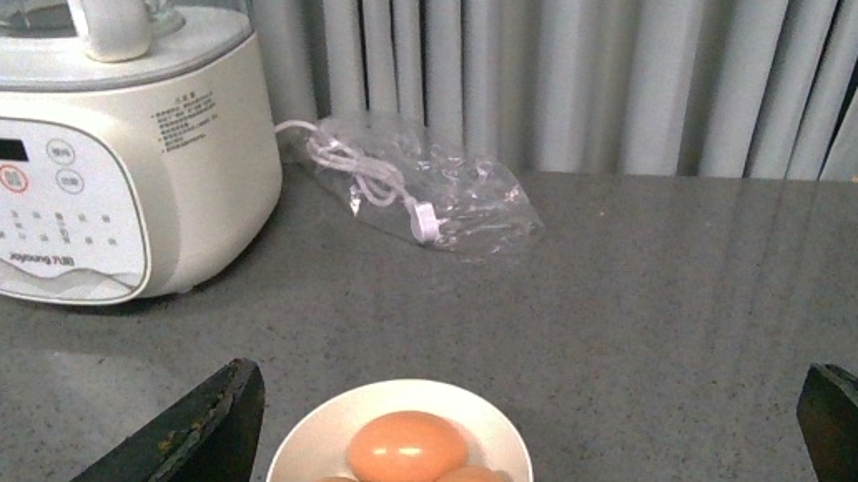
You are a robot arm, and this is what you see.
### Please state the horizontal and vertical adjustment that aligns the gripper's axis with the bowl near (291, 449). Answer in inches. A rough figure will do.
Move 4 in to the left and 7 in down.

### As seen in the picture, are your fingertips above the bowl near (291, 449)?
Yes.

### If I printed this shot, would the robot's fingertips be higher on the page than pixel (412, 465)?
Yes.

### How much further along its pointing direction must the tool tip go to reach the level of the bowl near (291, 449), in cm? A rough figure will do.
14 cm more.

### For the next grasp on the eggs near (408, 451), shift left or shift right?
From what I can see, left.

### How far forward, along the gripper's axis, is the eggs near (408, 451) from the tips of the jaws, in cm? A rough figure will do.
Approximately 15 cm.

